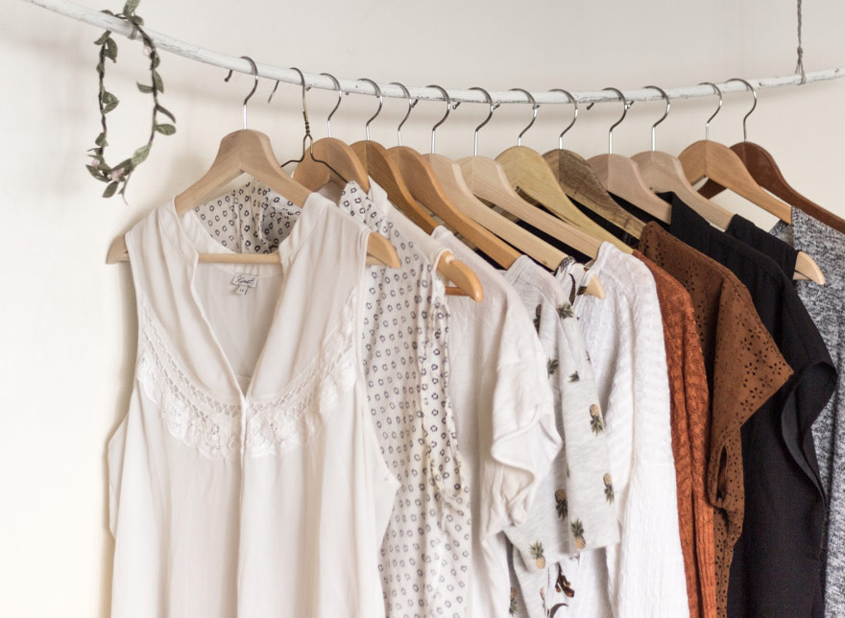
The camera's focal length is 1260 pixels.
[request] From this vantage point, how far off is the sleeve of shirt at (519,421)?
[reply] The sleeve of shirt at (519,421) sits about 5.6 feet away.
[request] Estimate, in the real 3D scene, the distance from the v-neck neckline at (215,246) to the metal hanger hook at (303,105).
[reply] Approximately 0.9 feet.
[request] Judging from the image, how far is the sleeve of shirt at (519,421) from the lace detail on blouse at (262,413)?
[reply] Roughly 1.2 feet.
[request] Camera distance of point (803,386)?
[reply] Estimated at 6.2 feet.
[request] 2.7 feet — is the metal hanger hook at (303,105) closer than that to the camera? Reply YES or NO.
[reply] NO
